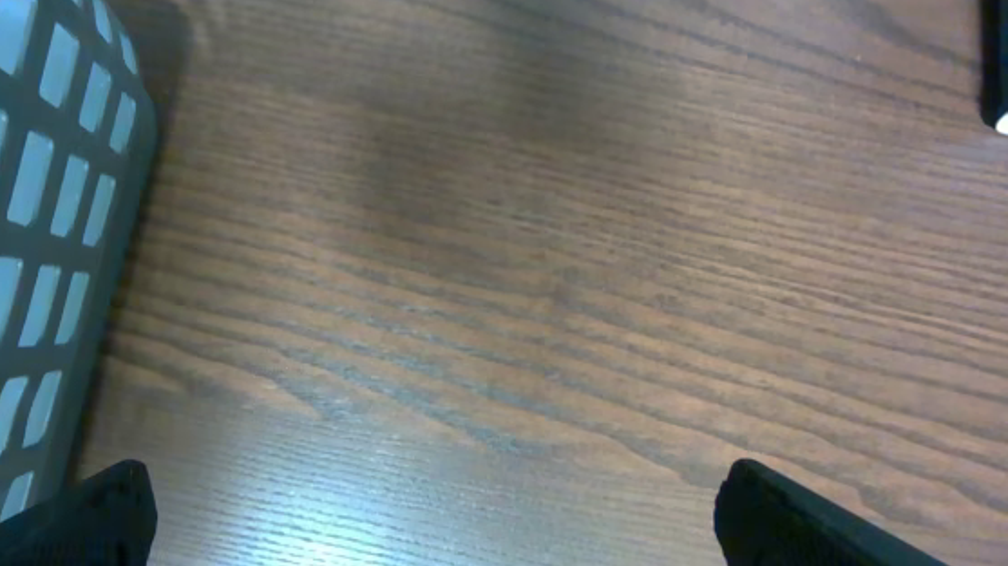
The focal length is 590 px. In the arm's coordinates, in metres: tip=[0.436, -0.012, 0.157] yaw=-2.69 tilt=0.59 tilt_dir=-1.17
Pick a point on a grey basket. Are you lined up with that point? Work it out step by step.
Grey basket: at (4, 113)
Spot straight below the gripper: (418, 411)
Error right in the picture ≈ -0.107 m
Error up in the picture ≈ 0.083 m
Picture right, in the arm's axes = (cos(yaw), sin(yaw)) = (cos(-2.69), sin(-2.69)) = (-0.900, -0.436)
Picture up, in the arm's axes = (-sin(yaw), cos(yaw)) = (0.436, -0.900)
Move = error right × picture right + error up × picture up = -0.107 × (-0.900, -0.436) + 0.083 × (0.436, -0.900) = (0.132, -0.028) m
New position = tip + move = (0.436, -0.012) + (0.132, -0.028) = (0.568, -0.040) m
Length of the move = √(0.132² + (-0.028)²) = 0.135 m
Lined up (within 0.02 m)? 0.135 ≥ 0.02, so no
